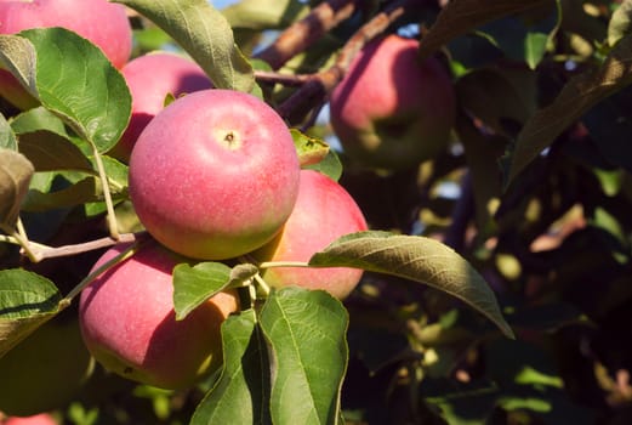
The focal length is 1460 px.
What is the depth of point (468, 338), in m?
0.857
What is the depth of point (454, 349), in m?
0.872
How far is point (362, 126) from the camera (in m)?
0.882
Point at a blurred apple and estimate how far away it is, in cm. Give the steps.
Position in the image: (393, 106)
Endpoints: (386, 168), (400, 37)
Size in the image = sqrt((400 - 386)^2 + (168 - 37)^2) = 132 px
Physical size ≈ 7.8 cm
Depth = focal length * physical size / size in the image = 1460 * 7.8 / 132 = 86.3 cm
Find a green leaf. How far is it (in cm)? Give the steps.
Position in the image: (416, 267)
Endpoints: (336, 241), (511, 330)
Size in the image = sqrt((511 - 336)^2 + (330 - 241)^2) = 196 px
Physical size ≈ 8.3 cm
Depth = focal length * physical size / size in the image = 1460 * 8.3 / 196 = 61.8 cm
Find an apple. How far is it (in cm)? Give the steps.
Position in the image: (214, 174)
Endpoints: (152, 234), (277, 114)
Size in the image = sqrt((277 - 152)^2 + (234 - 114)^2) = 173 px
Physical size ≈ 7.1 cm
Depth = focal length * physical size / size in the image = 1460 * 7.1 / 173 = 59.9 cm
